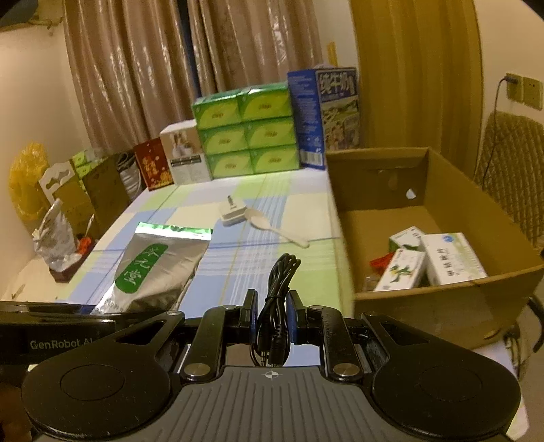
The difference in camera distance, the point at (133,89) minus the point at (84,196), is 0.305 meters.
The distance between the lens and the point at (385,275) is 0.275 meters.
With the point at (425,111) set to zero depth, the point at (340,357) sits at -0.612 meters.
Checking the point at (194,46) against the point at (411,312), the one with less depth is the point at (411,312).
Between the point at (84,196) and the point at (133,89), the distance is 0.866 meters.
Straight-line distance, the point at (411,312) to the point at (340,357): 0.149 meters.
